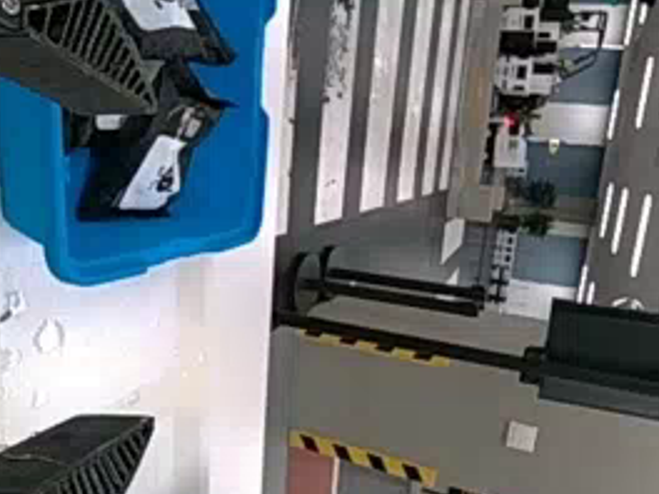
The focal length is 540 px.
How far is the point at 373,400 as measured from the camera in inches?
104.26

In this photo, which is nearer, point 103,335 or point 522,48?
point 103,335

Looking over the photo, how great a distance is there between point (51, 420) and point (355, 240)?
310.9 cm

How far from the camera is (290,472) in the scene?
9.686 ft

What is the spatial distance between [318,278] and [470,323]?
84.4 cm

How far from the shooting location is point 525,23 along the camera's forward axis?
330.00 inches

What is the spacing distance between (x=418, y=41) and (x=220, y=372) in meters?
4.01

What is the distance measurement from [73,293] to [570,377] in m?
1.52

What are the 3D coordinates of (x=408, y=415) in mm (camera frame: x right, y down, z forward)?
(384, 823, 2592)

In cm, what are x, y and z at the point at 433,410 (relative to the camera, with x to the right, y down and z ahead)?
(49.7, 78.5, 254.2)

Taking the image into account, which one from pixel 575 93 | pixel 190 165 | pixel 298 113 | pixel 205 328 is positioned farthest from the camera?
pixel 575 93

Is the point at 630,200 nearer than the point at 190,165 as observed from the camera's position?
No

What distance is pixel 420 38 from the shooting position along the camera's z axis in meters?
4.26

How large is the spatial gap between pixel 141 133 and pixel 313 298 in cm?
246.9

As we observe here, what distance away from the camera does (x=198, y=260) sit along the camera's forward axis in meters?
0.56

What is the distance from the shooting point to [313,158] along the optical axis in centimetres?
268.0

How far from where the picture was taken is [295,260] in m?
2.67

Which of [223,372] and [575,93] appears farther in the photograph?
[575,93]

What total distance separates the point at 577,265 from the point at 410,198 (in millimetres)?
7156

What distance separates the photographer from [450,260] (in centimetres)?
749.4

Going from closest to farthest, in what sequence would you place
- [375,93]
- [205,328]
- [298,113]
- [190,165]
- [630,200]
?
[190,165] < [205,328] < [298,113] < [375,93] < [630,200]

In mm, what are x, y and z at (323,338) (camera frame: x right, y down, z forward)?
(-29, 460, 2709)

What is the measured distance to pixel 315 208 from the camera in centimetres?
279.7
